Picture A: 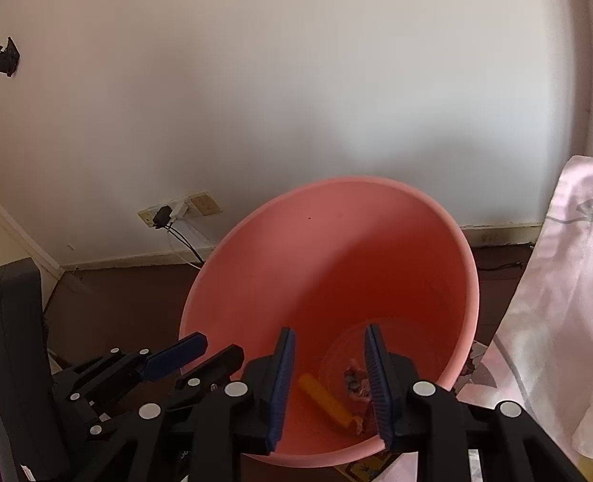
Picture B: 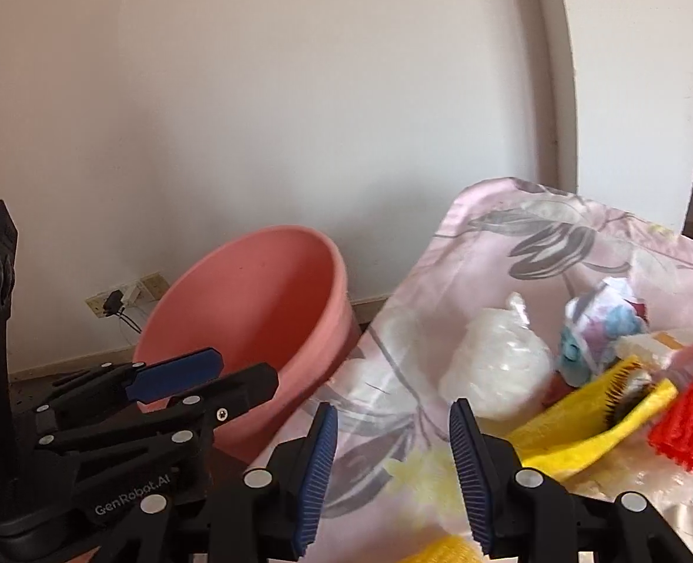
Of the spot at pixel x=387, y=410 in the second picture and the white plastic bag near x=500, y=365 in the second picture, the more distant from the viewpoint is the spot at pixel x=387, y=410 in the second picture.
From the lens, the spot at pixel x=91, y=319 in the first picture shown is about one hundred forty-four centimetres away.
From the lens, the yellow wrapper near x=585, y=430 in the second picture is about thirteen centimetres away.
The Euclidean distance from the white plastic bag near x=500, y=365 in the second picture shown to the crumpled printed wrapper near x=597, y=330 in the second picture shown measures seven centimetres.
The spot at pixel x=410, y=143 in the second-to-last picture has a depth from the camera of fifty-four centimetres.
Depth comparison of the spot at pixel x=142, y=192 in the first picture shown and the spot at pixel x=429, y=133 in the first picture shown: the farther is the spot at pixel x=142, y=192 in the first picture shown.
